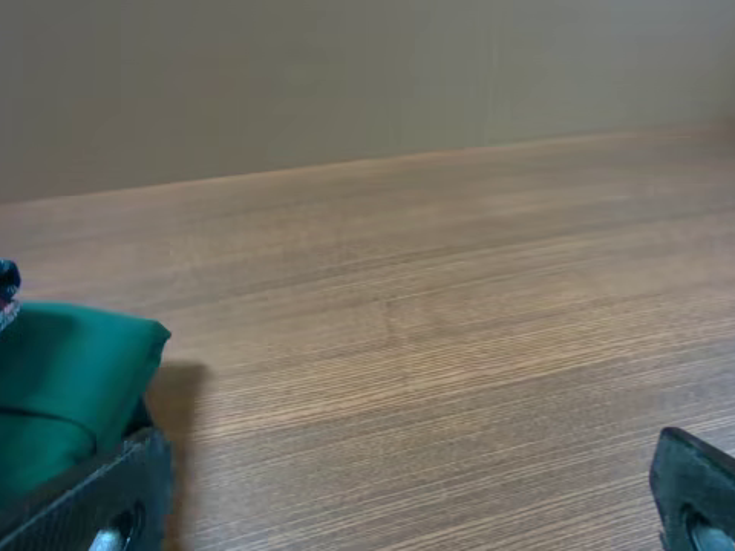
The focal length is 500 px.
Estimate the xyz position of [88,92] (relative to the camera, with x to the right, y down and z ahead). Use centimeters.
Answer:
(-28.4, -18.7, 53.3)

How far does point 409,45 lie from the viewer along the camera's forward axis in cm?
55.0

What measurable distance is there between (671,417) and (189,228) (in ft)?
1.46

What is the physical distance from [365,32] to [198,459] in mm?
450

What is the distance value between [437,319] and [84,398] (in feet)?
0.74

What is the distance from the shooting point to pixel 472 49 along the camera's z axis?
562 mm

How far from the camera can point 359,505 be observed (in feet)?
0.85

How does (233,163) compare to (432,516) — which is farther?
(233,163)

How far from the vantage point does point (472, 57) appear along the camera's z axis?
567mm

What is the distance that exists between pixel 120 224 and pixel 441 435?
403mm

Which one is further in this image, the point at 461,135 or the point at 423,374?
the point at 461,135

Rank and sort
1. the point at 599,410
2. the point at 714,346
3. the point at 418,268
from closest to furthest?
the point at 599,410, the point at 714,346, the point at 418,268

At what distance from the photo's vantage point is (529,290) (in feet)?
1.28

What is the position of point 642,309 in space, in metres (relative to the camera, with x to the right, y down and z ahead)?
(0.209, 0.026, 0.359)

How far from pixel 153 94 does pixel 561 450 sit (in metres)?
0.52

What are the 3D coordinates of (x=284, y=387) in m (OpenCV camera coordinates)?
(-0.053, 0.073, 0.329)

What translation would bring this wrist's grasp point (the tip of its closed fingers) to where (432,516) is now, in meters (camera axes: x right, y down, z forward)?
(0.025, 0.089, 0.155)

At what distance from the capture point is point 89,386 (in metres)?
0.26

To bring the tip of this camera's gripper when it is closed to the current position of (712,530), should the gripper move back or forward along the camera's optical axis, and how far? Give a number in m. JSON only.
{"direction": "back", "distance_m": 0.020}

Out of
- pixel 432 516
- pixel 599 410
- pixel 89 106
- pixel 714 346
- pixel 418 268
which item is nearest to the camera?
pixel 432 516

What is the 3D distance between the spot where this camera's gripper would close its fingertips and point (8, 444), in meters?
0.20

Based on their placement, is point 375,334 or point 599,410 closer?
point 599,410

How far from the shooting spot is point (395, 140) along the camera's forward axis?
2.013 feet

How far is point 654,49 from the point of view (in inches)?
23.30

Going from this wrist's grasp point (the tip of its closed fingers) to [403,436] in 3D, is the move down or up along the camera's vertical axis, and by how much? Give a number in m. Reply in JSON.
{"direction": "down", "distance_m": 0.060}

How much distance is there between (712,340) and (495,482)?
7.80 inches

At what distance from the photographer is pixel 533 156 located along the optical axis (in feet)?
1.95
